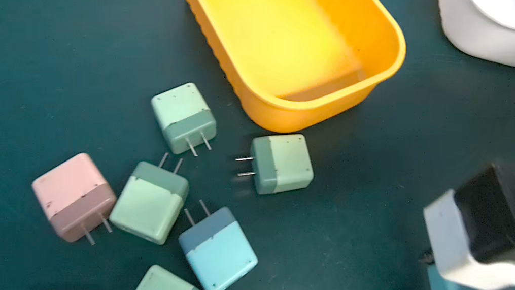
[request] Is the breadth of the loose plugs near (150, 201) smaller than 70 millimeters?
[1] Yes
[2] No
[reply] [1] Yes
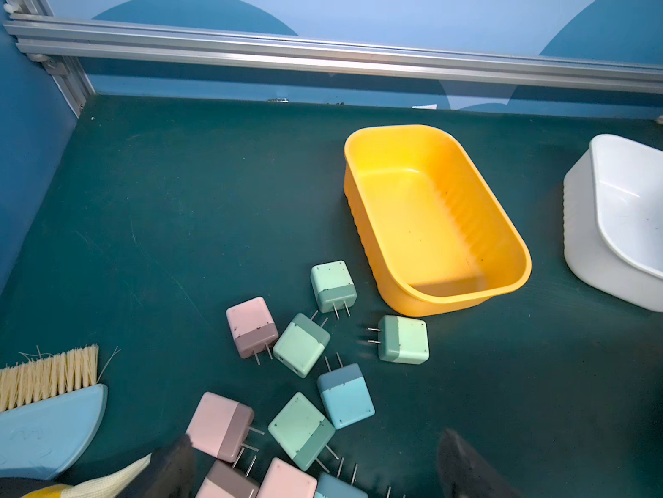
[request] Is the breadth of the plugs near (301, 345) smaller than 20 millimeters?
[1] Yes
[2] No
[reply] [2] No
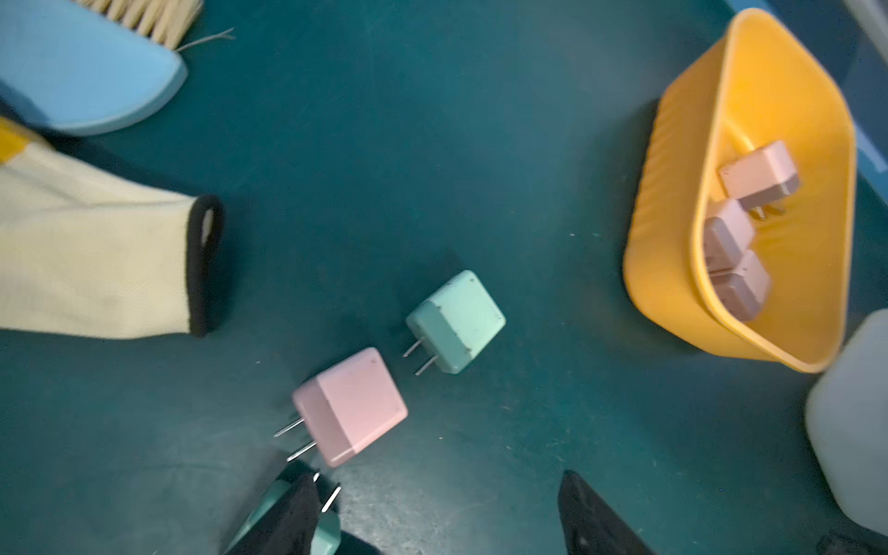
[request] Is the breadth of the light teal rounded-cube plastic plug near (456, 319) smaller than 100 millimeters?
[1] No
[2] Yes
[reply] [2] Yes
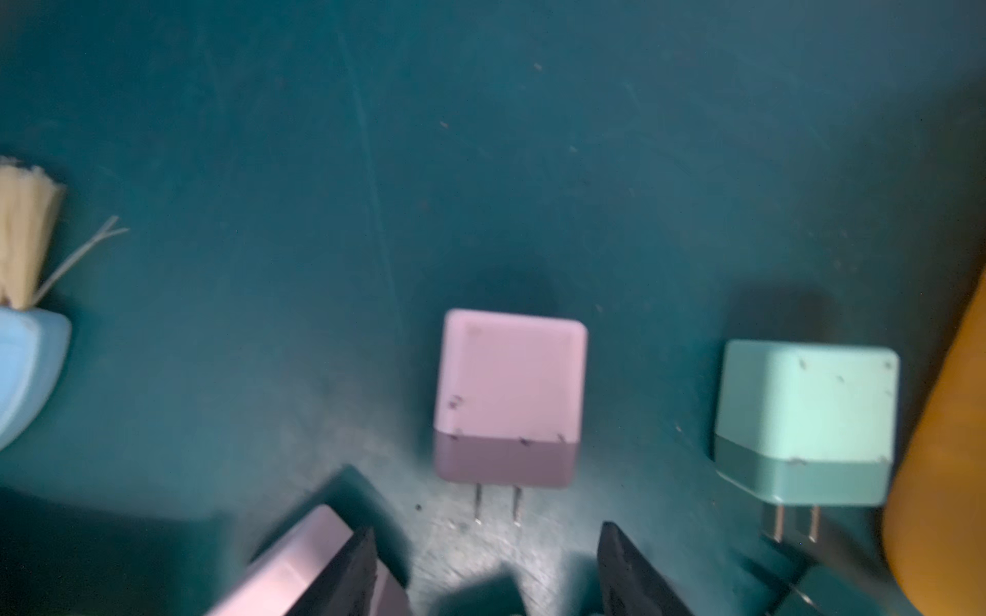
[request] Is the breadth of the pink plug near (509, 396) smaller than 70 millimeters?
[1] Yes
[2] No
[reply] [1] Yes
